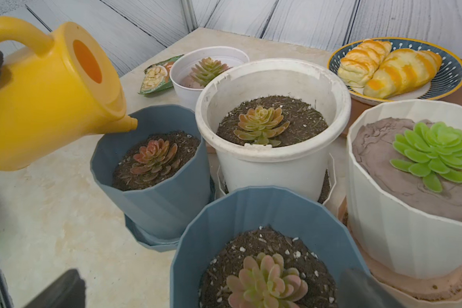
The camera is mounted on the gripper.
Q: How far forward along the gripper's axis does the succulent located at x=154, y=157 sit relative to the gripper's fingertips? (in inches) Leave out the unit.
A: 7.9
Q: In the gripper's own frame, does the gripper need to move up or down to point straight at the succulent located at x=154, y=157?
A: down
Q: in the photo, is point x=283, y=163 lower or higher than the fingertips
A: higher
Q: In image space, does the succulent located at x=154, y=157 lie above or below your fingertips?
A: above
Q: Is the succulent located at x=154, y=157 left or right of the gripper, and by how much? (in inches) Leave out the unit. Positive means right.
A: -2.9
